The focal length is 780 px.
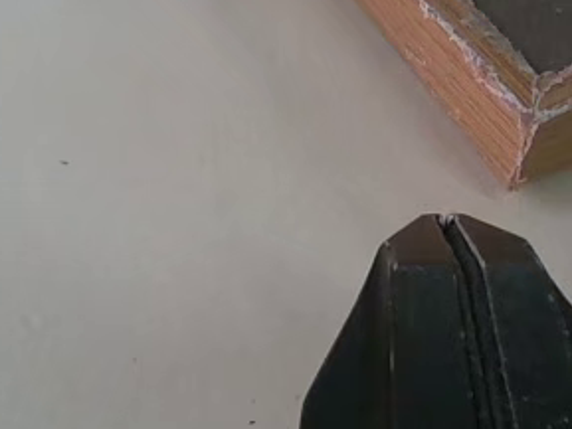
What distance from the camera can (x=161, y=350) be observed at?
14.5cm

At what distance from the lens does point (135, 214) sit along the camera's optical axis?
162mm

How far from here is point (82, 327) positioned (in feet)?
0.49

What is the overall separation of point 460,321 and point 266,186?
0.323 ft

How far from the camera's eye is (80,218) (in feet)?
0.53

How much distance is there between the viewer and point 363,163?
16.5 centimetres

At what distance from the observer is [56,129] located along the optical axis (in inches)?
6.90

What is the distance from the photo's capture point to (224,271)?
15.3 cm

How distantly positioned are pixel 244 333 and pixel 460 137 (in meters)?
0.06

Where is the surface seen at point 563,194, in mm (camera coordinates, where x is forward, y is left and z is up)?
(158, -58, 4)

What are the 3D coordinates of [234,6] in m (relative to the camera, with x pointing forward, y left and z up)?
(0.195, 0.012, 0.051)

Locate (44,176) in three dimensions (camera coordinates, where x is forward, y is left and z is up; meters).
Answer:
(0.168, 0.049, 0.008)

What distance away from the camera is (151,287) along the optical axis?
15.2 centimetres

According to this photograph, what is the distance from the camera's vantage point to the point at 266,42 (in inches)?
7.36

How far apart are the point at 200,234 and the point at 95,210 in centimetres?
2.2

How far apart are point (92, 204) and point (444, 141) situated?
0.245 ft
